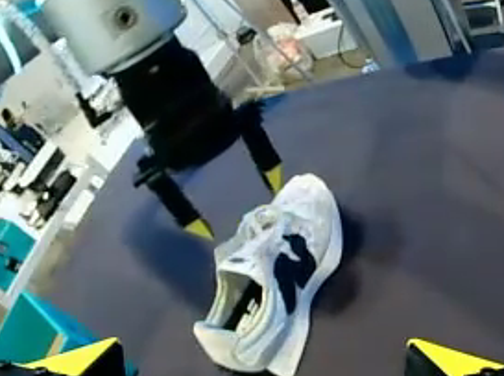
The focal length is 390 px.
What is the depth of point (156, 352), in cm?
57.5
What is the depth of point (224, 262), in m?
0.441
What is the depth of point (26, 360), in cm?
72.2
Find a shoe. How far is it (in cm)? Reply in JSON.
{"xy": [283, 253], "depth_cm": 44.9}
